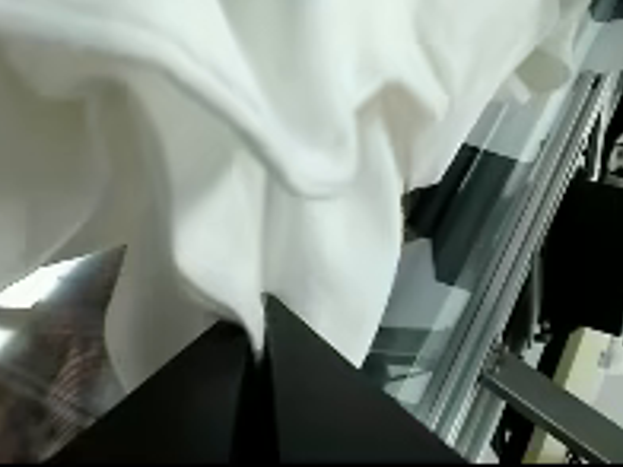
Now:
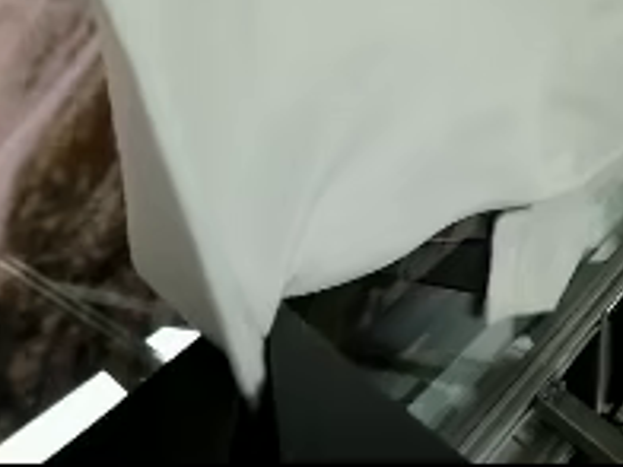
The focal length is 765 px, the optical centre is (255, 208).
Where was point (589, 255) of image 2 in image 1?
[514, 199]
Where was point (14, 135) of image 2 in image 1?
out of view
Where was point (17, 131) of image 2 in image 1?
out of view
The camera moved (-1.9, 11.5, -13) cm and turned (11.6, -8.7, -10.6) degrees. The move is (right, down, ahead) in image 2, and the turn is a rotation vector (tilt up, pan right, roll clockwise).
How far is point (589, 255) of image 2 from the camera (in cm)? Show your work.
Match in image 1: (514, 199)
Lens distortion: small
With the camera's turn undone = (514, 199) rotated by (-11.6, 8.7, 10.6) degrees = (642, 424)
Shift in y = 424 - 255 = 169 px
Pixels from centre = 424 - 208 = 216 px
Depth = (focal length · move down - pixels from centre · move ahead) / shift = (765 · 11.5 - 216 · (-13)) / 169 = (8797.5 - (-2808)) / 169 = 11605.5 / 169 = 68.7 cm
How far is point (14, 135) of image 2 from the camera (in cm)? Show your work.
Match in image 1: out of view, so can't triangulate
Depth by eye ≈ 26.5 cm
